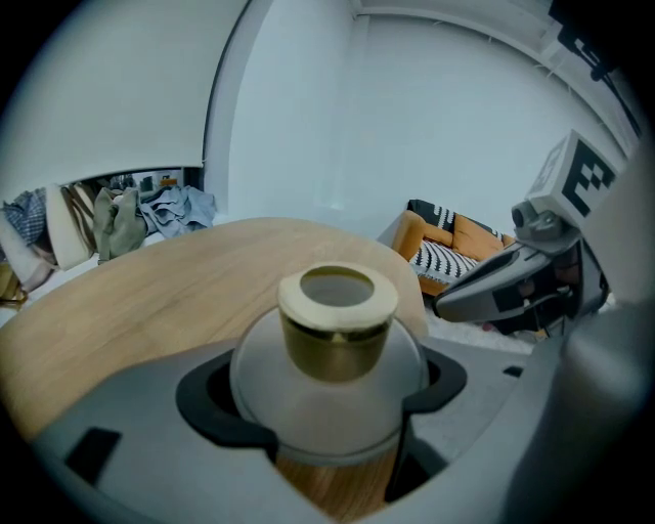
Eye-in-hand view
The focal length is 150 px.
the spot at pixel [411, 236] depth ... 75 centimetres
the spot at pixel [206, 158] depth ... 58 centimetres
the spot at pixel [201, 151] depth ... 54 centimetres
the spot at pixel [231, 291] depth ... 16 centimetres
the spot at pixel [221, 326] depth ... 12 centimetres
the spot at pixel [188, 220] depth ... 47 centimetres
